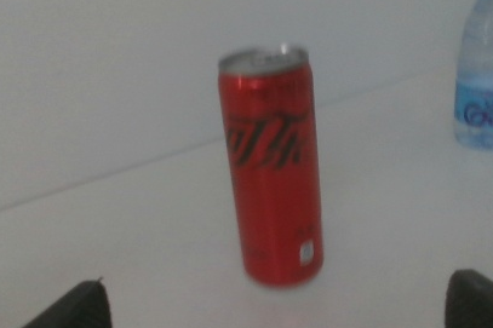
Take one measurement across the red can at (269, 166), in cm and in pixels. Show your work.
Real size ≈ 5.3 cm
Edges: (231, 169), (318, 163)
Size in the image = √((318 - 231)² + (169 - 163)²) = 87 px
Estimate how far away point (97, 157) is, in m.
0.552
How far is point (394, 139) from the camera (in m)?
0.582
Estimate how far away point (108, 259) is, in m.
0.431
